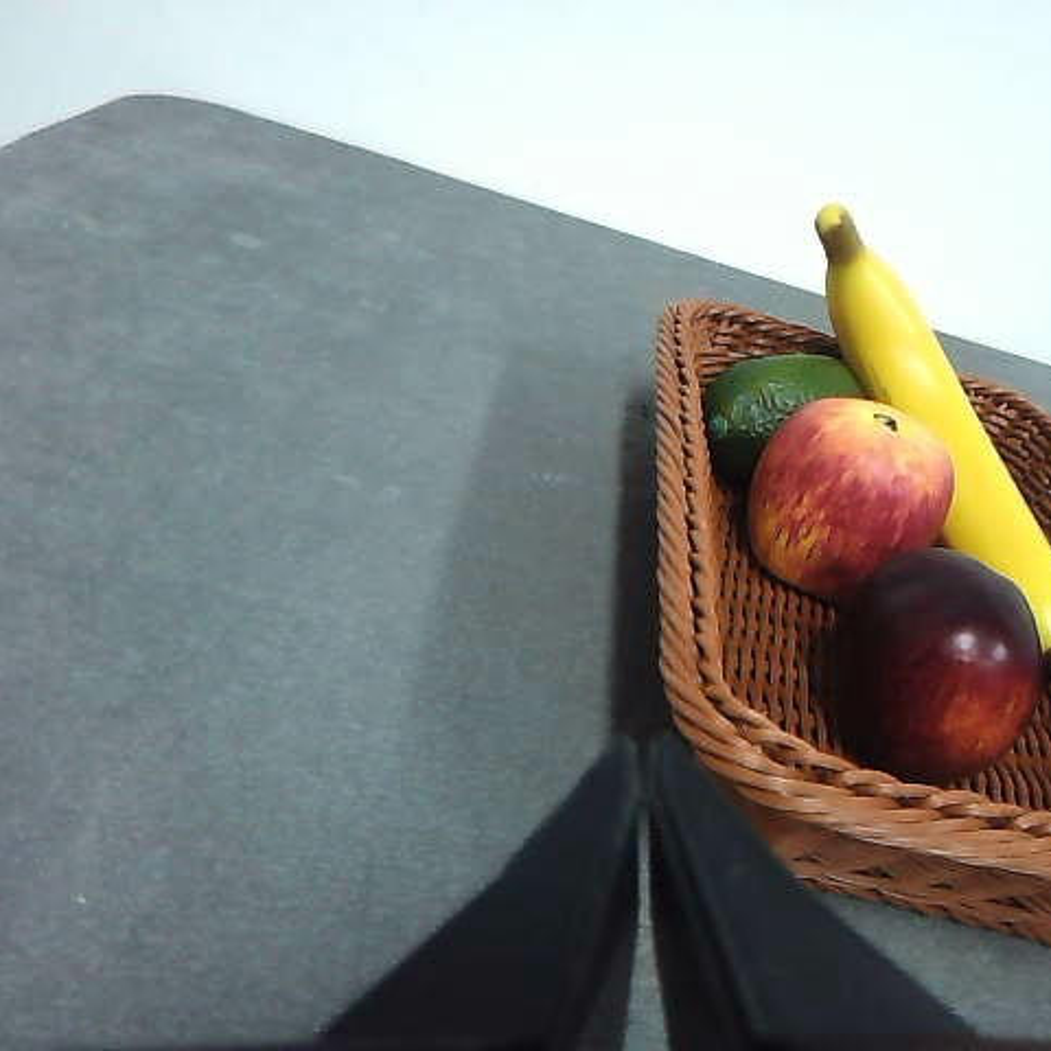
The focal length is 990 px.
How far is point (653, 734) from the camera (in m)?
0.298
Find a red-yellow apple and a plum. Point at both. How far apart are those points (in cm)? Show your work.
Red-yellow apple: pixel (848, 495), depth: about 33.3 cm
Plum: pixel (944, 662), depth: about 27.1 cm
Offset in the image plane: about 4.9 cm
Depth offset = 33.3 - 27.1 = 6.2 cm
Distance = sqrt(offset in the image plane^2 + depth offset^2) = sqrt(4.9^2 + 6.2^2) = 7.9 cm
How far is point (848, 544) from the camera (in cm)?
34.0
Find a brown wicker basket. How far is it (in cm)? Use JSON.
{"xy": [894, 822], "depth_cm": 21.3}
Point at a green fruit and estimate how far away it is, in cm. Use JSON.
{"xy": [774, 403], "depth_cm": 39.4}
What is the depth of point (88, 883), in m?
0.209
